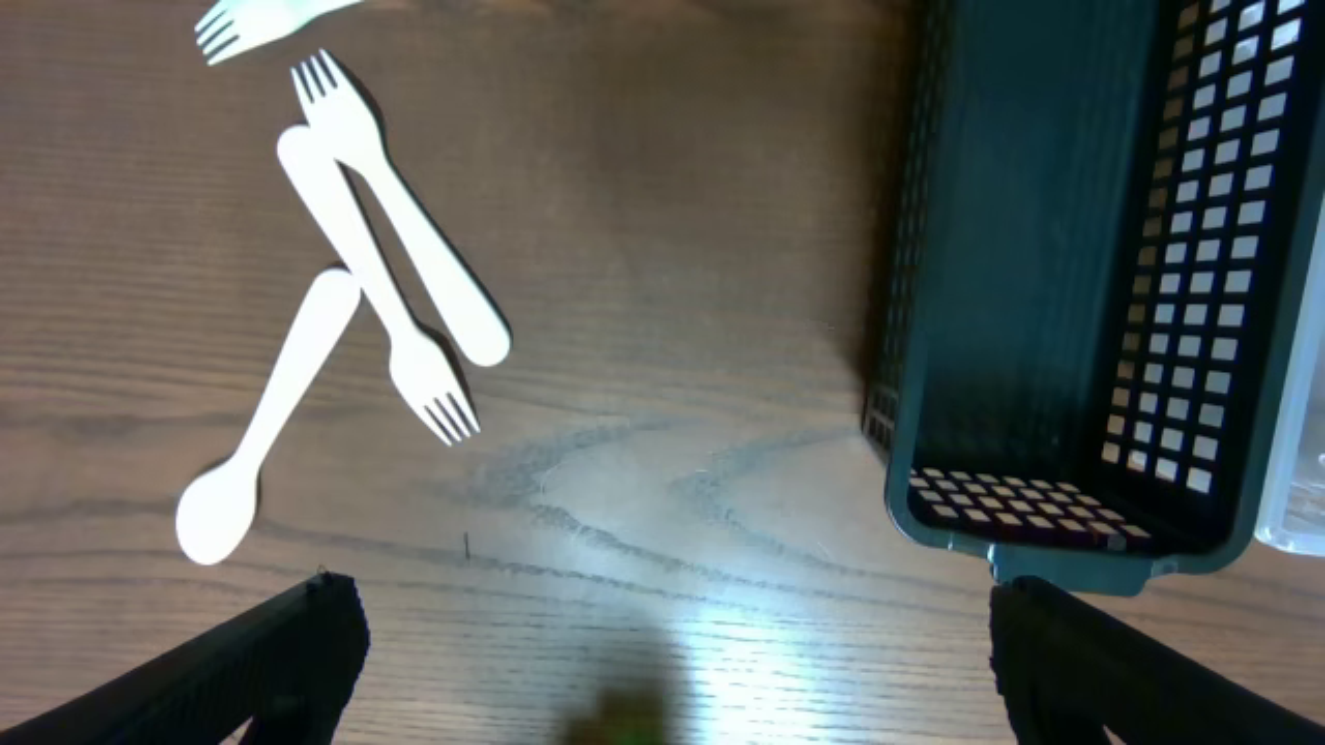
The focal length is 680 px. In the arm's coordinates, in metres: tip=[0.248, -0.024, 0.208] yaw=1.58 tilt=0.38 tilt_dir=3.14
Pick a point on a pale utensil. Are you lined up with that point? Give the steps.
Pale utensil: pixel (342, 121)
Where the gripper would land: (662, 408)
Error right in the picture ~ -0.146 m
Error up in the picture ~ 0.130 m
Picture right, in the arm's axes = (cos(yaw), sin(yaw)) = (cos(1.58), sin(1.58)) = (-0.009, 1.000)
Picture up, in the arm's axes = (-sin(yaw), cos(yaw)) = (-1.000, -0.009)
Move = error right * picture right + error up * picture up = -0.146 * (-0.009, 1.000) + 0.130 * (-1.000, -0.009) = (-0.129, -0.147) m
New position = tip + move = (0.248, -0.024) + (-0.129, -0.147) = (0.119, -0.171) m
Distance to move = sqrt((-0.129)**2 + (-0.147)**2) = 0.196 m
Lined up (within 0.02 m)? 0.196 >= 0.02, so no
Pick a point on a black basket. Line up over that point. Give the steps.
Black basket: pixel (1114, 176)
Where the gripper would land: (662, 408)
Error right in the picture ~ 0.204 m
Error up in the picture ~ 0.109 m
Picture right, in the arm's axes = (cos(yaw), sin(yaw)) = (cos(1.58), sin(1.58)) = (-0.009, 1.000)
Picture up, in the arm's axes = (-sin(yaw), cos(yaw)) = (-1.000, -0.009)
Move = error right * picture right + error up * picture up = 0.204 * (-0.009, 1.000) + 0.109 * (-1.000, -0.009) = (-0.111, 0.203) m
New position = tip + move = (0.248, -0.024) + (-0.111, 0.203) = (0.137, 0.179) m
Distance to move = sqrt((-0.111)**2 + 0.203**2) = 0.231 m
Already lined up (within 0.02 m)? 0.231 >= 0.02, so no
